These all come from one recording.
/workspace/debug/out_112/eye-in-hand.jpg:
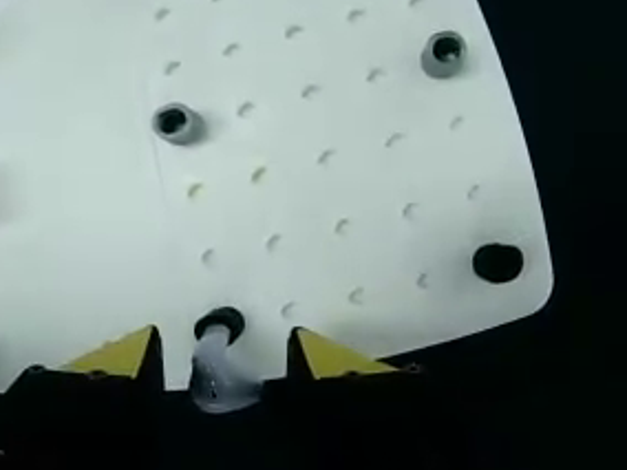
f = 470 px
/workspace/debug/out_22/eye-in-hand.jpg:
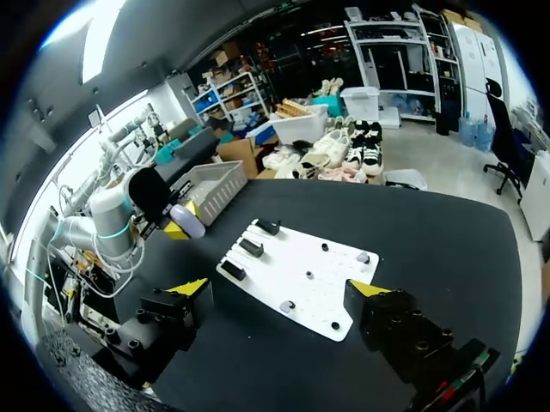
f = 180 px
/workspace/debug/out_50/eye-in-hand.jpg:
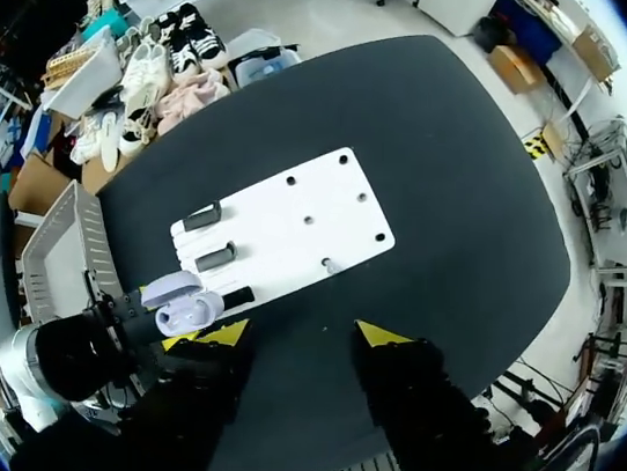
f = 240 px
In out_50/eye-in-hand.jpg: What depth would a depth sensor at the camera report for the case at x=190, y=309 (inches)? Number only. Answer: 6
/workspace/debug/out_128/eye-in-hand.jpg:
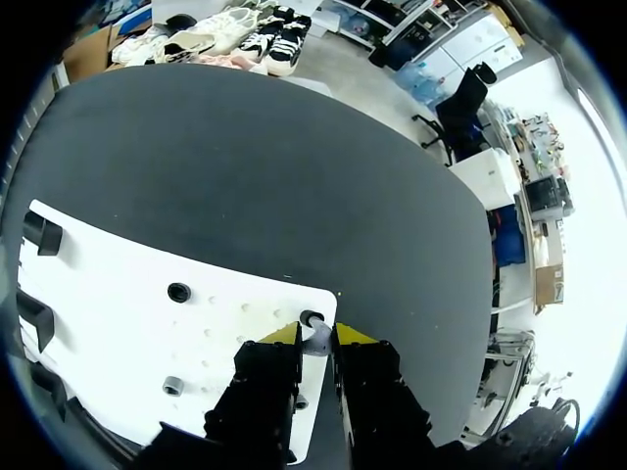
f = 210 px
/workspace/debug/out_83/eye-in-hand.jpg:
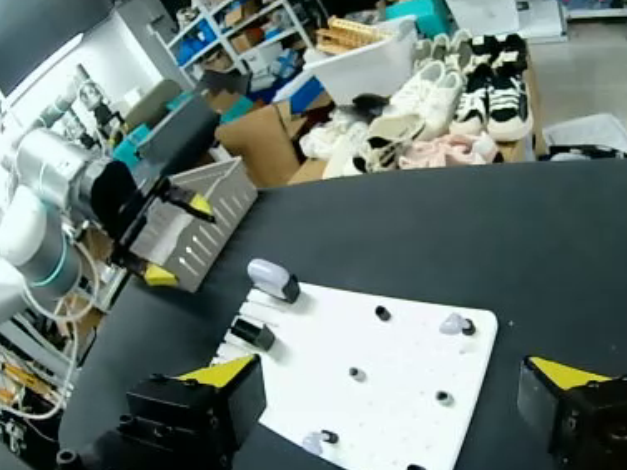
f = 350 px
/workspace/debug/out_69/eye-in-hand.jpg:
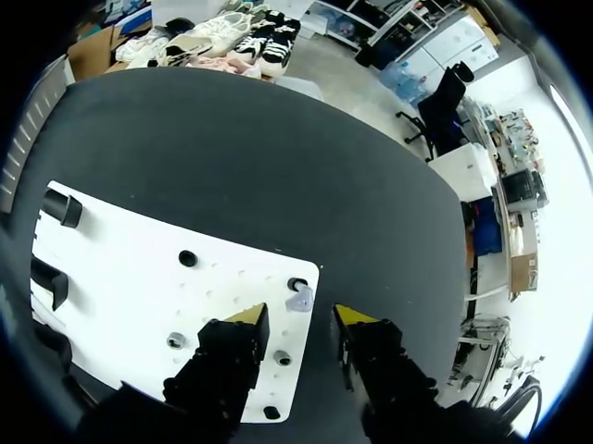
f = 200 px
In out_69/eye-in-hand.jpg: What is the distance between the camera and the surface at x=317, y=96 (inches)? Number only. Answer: 48
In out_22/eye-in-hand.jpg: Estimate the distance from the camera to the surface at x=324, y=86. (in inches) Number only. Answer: 48
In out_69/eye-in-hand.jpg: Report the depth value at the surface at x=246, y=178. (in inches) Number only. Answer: 6
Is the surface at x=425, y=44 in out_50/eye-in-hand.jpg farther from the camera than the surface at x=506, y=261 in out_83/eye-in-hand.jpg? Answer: Yes
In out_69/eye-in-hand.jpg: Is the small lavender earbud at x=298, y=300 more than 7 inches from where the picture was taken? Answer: No
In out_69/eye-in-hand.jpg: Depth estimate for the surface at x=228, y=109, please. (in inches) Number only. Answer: 6
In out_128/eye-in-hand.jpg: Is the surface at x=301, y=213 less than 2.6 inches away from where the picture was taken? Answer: No
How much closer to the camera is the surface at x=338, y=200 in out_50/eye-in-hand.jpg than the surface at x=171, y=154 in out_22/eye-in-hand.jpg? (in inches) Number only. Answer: 58
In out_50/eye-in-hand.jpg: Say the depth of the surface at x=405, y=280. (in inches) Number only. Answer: 13
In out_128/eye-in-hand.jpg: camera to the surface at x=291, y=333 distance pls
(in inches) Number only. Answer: 4
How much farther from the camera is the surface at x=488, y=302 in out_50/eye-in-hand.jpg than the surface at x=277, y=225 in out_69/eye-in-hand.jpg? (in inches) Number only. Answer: 7
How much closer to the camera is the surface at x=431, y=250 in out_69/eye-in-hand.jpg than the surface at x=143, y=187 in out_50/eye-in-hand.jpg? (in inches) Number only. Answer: 4
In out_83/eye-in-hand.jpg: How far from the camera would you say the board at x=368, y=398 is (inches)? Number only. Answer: 10
